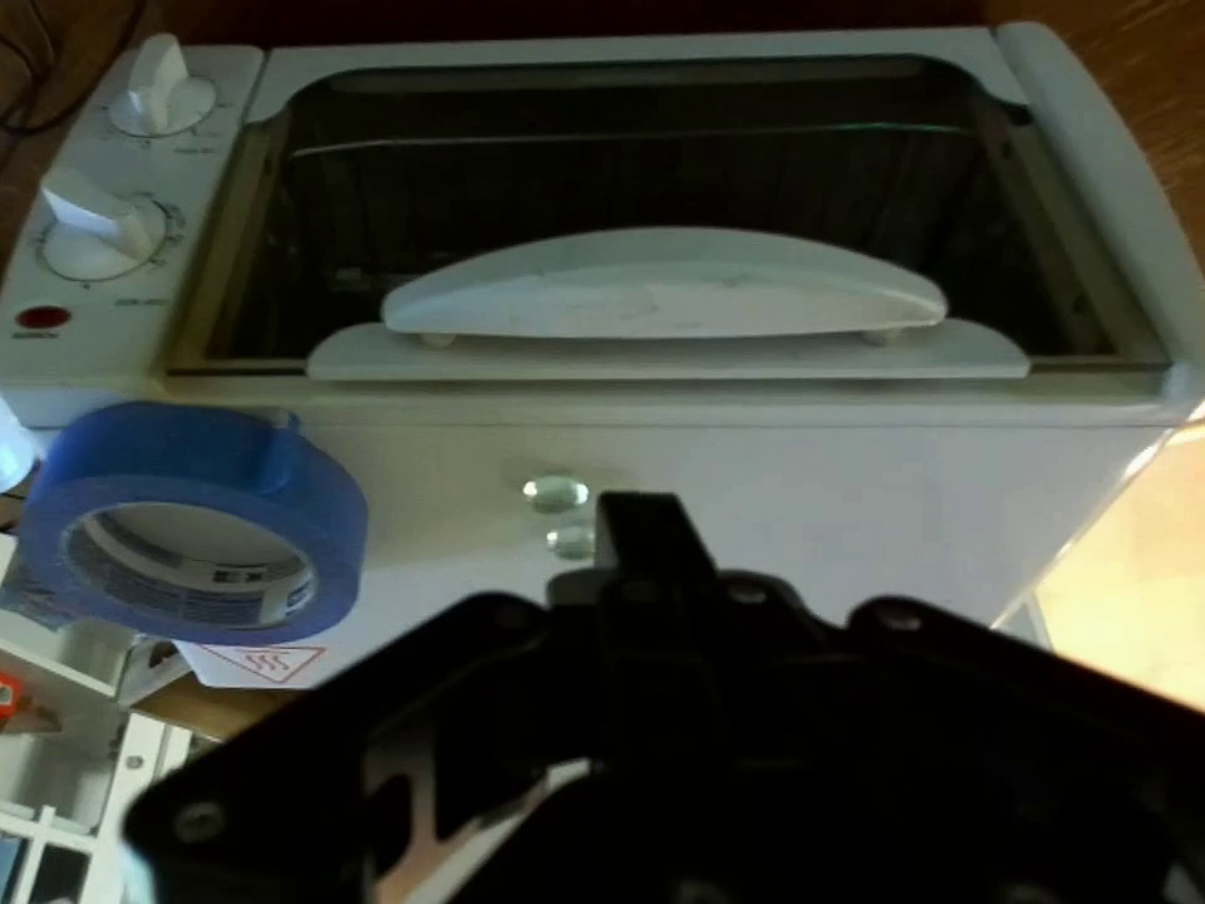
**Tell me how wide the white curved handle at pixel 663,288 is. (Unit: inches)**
1.1 inches

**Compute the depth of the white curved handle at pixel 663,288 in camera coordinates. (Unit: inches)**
Approximately 9.0 inches.

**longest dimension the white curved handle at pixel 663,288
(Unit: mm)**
I'd guess 138 millimeters.

